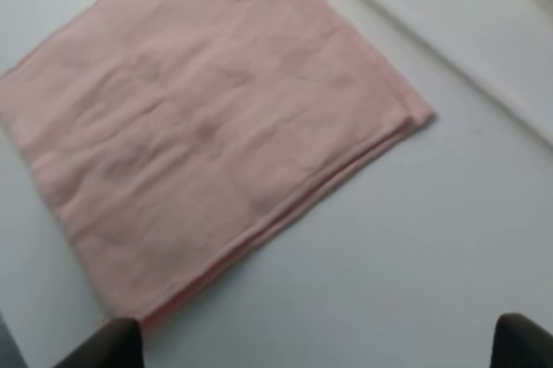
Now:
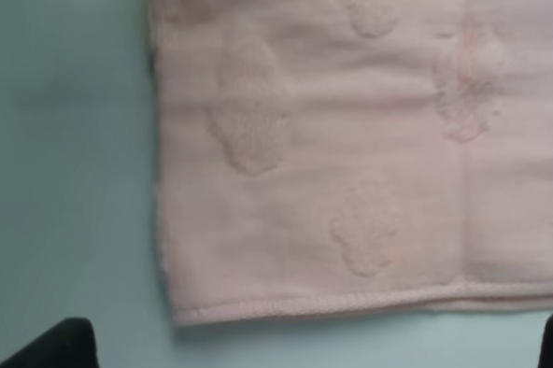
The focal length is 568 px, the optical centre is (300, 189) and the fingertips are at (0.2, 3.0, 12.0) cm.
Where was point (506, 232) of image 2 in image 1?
[263, 178]
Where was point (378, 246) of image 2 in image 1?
[202, 228]
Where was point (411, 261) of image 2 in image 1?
[226, 225]
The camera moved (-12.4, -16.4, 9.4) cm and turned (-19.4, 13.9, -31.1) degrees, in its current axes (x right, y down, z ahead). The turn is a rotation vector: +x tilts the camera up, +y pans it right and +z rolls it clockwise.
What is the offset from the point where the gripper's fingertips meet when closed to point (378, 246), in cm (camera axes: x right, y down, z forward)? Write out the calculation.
Match in image 1: (202, 228)
Lens distortion: small
Without the rotation = (202, 228) rotated by (19.4, -13.9, 31.1) degrees = (96, -70)
Shift in y = -70 − 246 = -316 px
Pixels from centre = -70 − 189 = -259 px
Depth = (focal length × move down − pixels from centre × move ahead) ÷ shift = (568 × (-16.4) − (-259) × 9.4) ÷ (-316) = (-9315.2 − (-2434.6)) ÷ (-316) = -6880.6 ÷ (-316) = 21.8 cm
Right of the camera = (x − centre x) × depth ÷ focal length = (378 − 300) × 21.8 ÷ 568 = 3.0 cm
Down from the camera = (y − centre y) × depth ÷ focal length = (246 − 189) × 21.8 ÷ 568 = 2.2 cm
From the fingertips = (right, down, depth) − fingertips = (3.0, 2.2, 21.8) − (0.2, 3.0, 12.0) = (2.8, -0.8, 9.8) cm
Between the fingers? no
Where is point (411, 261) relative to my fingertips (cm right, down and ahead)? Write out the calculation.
Match in image 1: (226, 225)
Lens distortion: small
Without the rotation = (226, 225) rotated by (19.4, -13.9, 31.1) degrees = (123, -56)
Shift in y = -56 − 261 = -317 px
Pixels from centre = -56 − 189 = -245 px
Depth = (focal length × move down − pixels from centre × move ahead) ÷ shift = (568 × (-16.4) − (-245) × 9.4) ÷ (-317) = (-9315.2 − (-2303)) ÷ (-317) = -7012.2 ÷ (-317) = 22.1 cm
Right of the camera = (x − centre x) × depth ÷ focal length = (411 − 300) × 22.1 ÷ 568 = 4.3 cm
Down from the camera = (y − centre y) × depth ÷ focal length = (261 − 189) × 22.1 ÷ 568 = 2.8 cm
From the fingertips = (right, down, depth) − fingertips = (4.3, 2.8, 22.1) − (0.2, 3.0, 12.0) = (4.1, -0.2, 10.1) cm
Between the fingers? no
